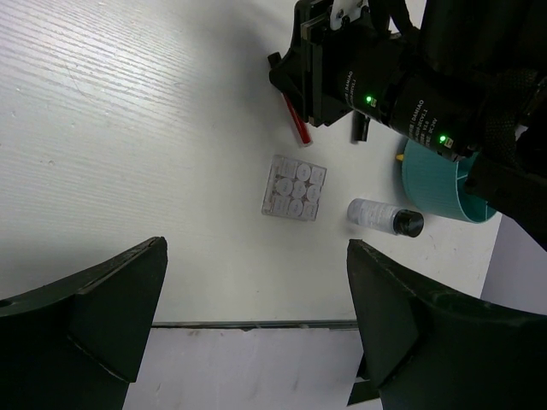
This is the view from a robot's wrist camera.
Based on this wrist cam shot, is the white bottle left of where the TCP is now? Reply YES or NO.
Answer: NO
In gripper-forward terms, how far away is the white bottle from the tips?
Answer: 6.1 in
